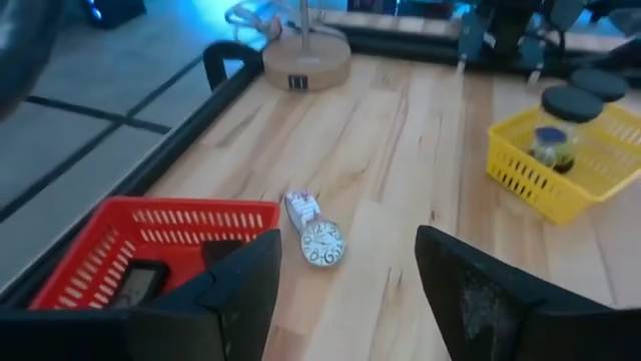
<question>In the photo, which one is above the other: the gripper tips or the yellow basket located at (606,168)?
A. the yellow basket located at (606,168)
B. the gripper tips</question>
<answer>A. the yellow basket located at (606,168)</answer>
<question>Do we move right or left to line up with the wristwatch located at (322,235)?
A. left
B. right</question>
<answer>A. left</answer>
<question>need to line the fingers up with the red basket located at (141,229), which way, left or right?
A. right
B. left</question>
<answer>B. left</answer>
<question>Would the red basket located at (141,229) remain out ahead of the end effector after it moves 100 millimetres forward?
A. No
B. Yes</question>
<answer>B. Yes</answer>
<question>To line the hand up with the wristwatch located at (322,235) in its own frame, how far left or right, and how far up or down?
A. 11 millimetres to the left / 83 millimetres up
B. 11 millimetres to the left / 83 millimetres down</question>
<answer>B. 11 millimetres to the left / 83 millimetres down</answer>
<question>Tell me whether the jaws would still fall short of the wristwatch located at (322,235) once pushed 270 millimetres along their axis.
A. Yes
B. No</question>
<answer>B. No</answer>
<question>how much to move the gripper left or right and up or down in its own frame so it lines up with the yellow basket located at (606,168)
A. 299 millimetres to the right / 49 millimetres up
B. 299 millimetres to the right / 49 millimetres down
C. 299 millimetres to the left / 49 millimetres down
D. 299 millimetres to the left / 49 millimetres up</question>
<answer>B. 299 millimetres to the right / 49 millimetres down</answer>
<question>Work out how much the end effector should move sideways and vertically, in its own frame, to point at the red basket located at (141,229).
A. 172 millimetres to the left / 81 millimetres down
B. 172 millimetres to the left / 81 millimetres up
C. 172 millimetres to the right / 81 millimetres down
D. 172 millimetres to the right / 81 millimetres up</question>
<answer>A. 172 millimetres to the left / 81 millimetres down</answer>
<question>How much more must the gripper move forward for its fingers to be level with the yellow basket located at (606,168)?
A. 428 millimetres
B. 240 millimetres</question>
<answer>B. 240 millimetres</answer>
